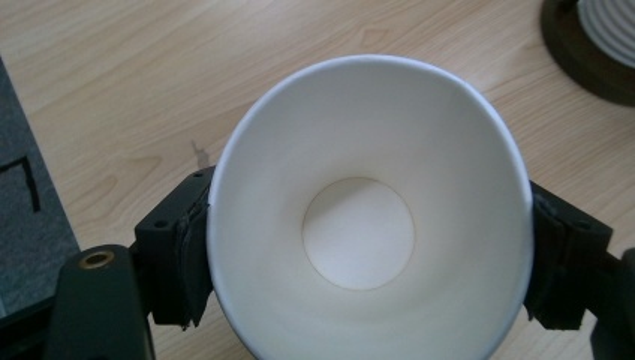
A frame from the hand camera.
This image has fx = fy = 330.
- Estimate the camera's range to the spot at pixel (598,176). Report lengths in mm. Leave out the unit.
= 180
- Taking the spot at pixel (223,320) as the reference, how far behind it is the spot at pixel (210,128) in depth (mm)? Leave out the unit.
= 28
- Determine the distance from the spot at pixel (496,98) to the spot at pixel (199,266). Report lengths in mm. Leave out the unit.
= 190
